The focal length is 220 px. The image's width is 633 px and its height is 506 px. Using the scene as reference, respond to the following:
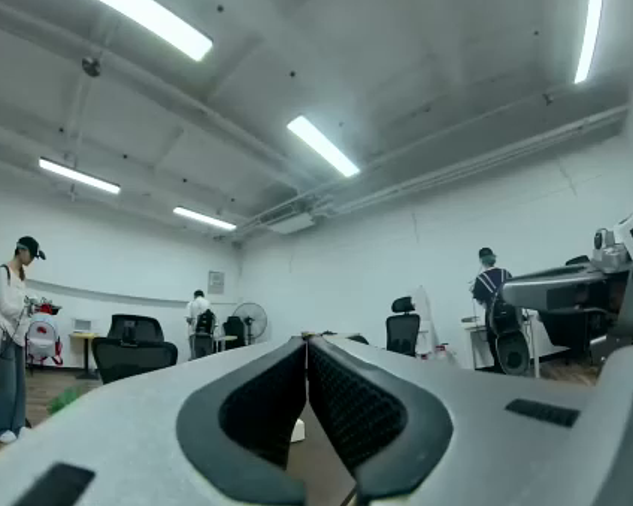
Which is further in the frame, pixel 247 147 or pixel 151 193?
pixel 151 193

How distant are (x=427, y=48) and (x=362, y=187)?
2439 millimetres

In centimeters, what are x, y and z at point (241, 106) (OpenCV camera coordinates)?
(-93.8, -183.5, 238.0)

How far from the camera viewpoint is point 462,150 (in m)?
3.102

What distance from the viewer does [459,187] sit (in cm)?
308.1

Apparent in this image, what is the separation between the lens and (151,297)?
12.426ft

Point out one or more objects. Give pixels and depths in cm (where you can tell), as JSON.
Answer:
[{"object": "person", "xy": [11, 336]}, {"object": "black chair", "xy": [136, 350], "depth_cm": 100.1}]

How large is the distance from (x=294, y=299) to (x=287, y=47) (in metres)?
4.122

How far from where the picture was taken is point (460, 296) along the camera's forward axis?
9.540ft

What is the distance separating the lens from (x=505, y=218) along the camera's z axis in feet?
8.717

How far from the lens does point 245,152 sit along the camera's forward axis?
2.883 meters

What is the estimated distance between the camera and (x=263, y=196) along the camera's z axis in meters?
4.306

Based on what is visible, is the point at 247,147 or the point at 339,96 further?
the point at 247,147

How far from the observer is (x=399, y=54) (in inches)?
75.82

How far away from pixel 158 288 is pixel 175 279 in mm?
402

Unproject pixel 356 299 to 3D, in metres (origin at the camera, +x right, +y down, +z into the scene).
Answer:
(0.669, 0.787, 3.807)

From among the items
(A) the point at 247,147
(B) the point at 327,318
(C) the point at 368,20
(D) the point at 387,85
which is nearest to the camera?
(C) the point at 368,20

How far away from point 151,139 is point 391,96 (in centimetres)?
340.5
